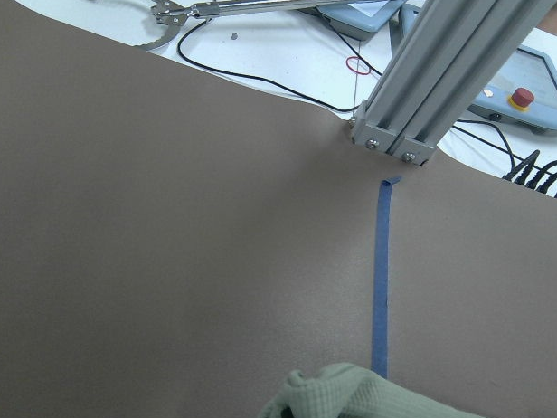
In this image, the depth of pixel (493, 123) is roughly 640 millimeters.
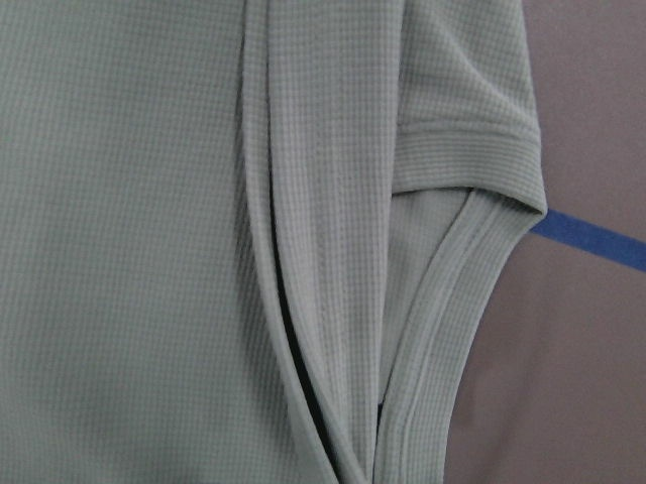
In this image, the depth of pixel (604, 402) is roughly 175 millimeters.
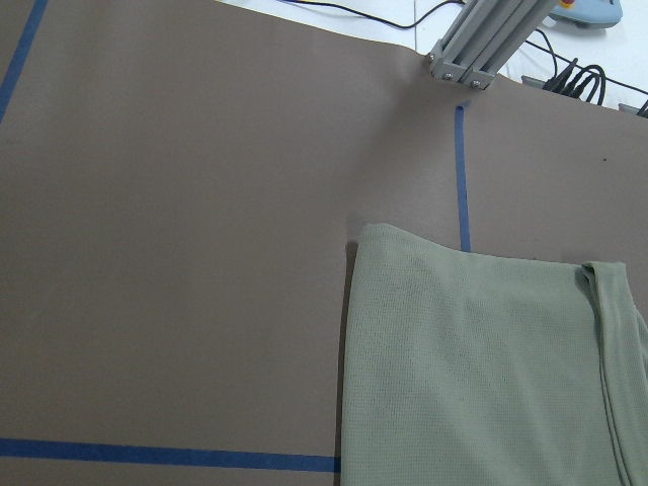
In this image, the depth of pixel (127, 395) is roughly 312 millimeters.
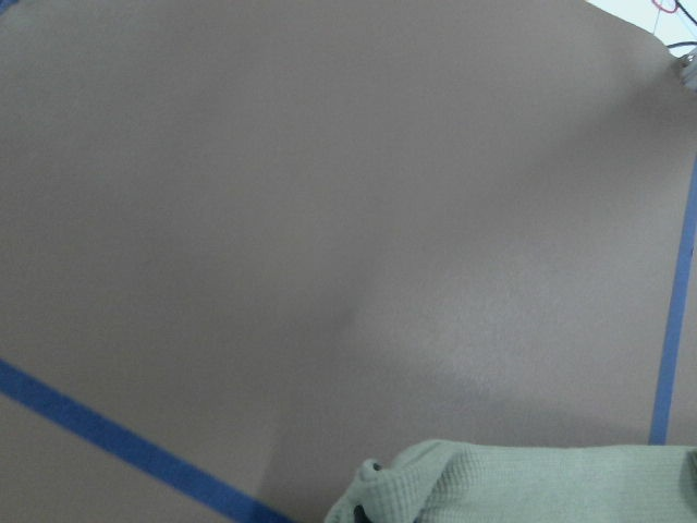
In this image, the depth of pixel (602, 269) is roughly 292 millimeters.
